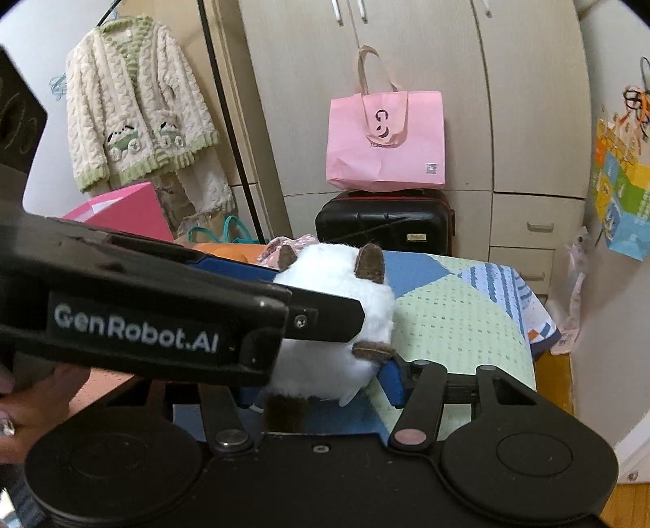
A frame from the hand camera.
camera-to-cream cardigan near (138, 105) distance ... 757 mm
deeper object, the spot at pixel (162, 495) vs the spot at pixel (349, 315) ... the spot at pixel (349, 315)
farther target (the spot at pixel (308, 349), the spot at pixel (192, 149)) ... the spot at pixel (192, 149)
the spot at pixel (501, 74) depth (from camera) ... 556 mm
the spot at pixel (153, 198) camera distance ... 305 mm
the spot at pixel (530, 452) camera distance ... 42 mm
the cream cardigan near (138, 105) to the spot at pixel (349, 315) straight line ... 1088 mm
